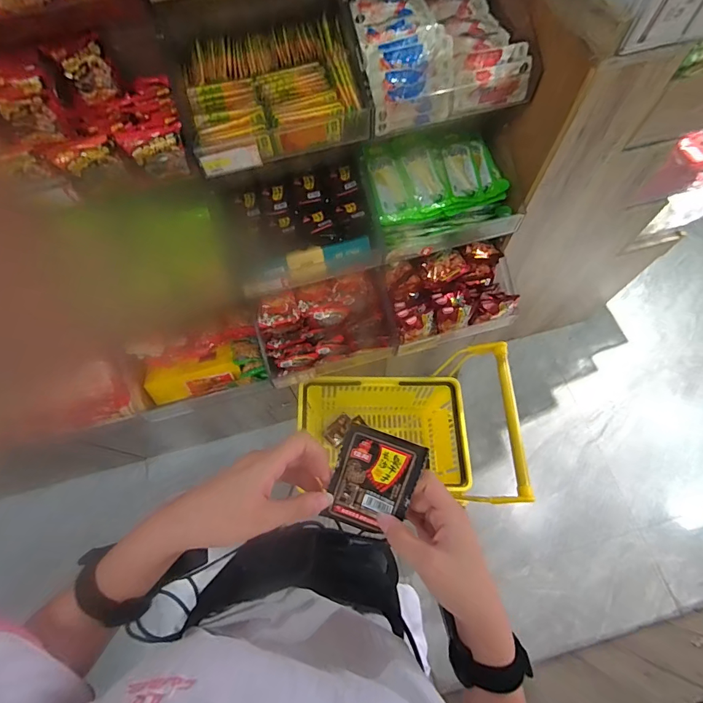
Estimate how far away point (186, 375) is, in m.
0.930
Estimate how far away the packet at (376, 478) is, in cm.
36.1
